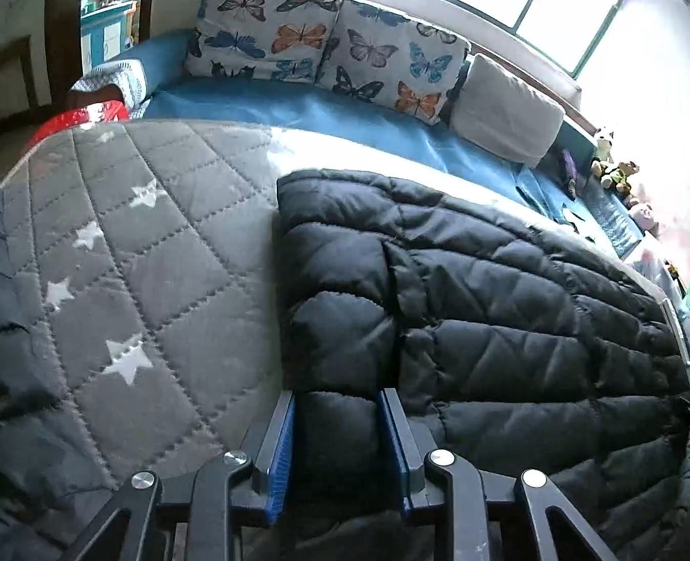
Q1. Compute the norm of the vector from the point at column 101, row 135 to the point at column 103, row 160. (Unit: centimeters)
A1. 5.9 centimeters

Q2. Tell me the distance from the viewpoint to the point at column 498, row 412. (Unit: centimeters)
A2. 13.6 centimeters

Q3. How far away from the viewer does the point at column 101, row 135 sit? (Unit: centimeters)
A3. 23.1 centimeters

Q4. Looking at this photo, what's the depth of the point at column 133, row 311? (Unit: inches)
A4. 5.8 inches

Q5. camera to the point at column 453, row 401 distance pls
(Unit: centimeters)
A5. 13.6 centimeters

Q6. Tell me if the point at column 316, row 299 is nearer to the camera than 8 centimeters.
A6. No

